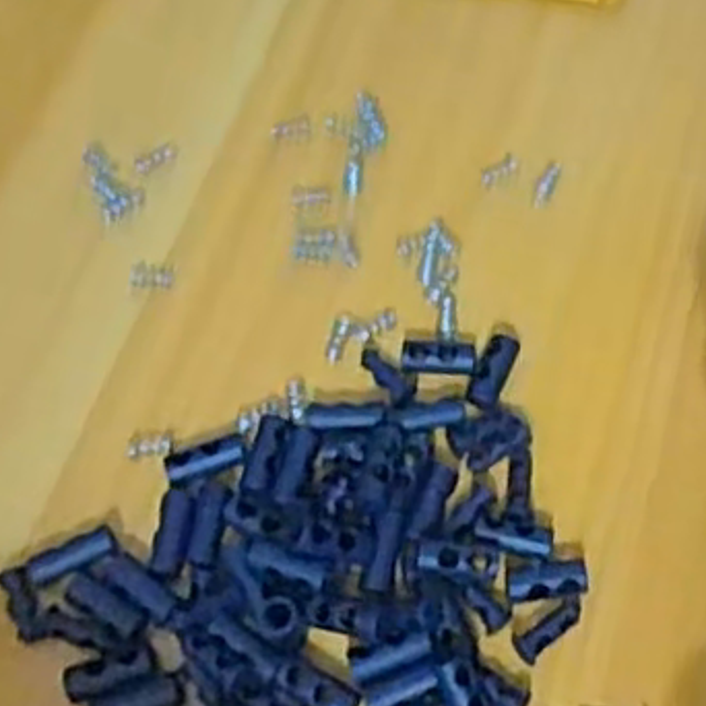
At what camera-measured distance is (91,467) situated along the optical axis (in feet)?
0.982

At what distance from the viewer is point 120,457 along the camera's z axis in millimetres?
300

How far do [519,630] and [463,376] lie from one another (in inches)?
2.41

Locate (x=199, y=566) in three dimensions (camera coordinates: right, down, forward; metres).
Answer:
(-0.033, 0.046, 0.280)

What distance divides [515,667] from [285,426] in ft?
0.250

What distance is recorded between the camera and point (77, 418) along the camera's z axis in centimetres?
30.8

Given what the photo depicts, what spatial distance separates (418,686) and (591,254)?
11.8cm

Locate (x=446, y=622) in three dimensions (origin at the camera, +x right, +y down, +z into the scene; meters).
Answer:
(0.021, 0.058, 0.269)

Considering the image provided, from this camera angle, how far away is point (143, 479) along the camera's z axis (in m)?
0.294

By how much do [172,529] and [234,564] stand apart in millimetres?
17

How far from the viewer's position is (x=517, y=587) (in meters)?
0.274

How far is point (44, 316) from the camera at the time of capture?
0.321 m

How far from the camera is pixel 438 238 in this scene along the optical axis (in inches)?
12.41

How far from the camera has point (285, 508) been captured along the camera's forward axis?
28.3 centimetres

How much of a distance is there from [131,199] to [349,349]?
0.074m

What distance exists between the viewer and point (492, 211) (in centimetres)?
32.1

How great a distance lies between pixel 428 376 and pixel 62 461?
8.8 centimetres

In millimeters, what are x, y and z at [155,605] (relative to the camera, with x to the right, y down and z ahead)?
(-42, 54, 280)
